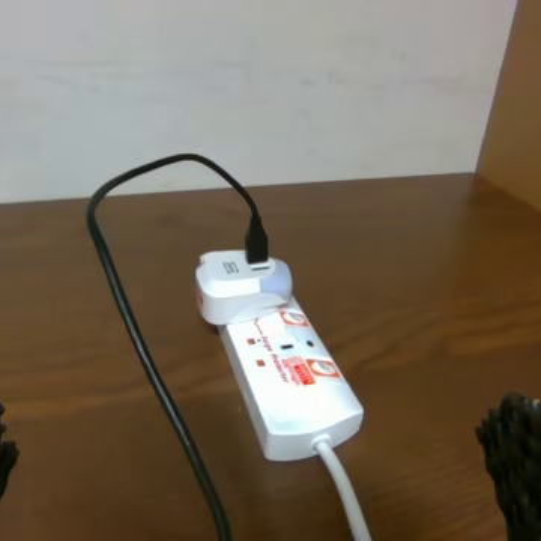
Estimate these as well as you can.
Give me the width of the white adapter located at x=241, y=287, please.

68 millimetres

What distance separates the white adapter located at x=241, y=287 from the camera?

349 millimetres

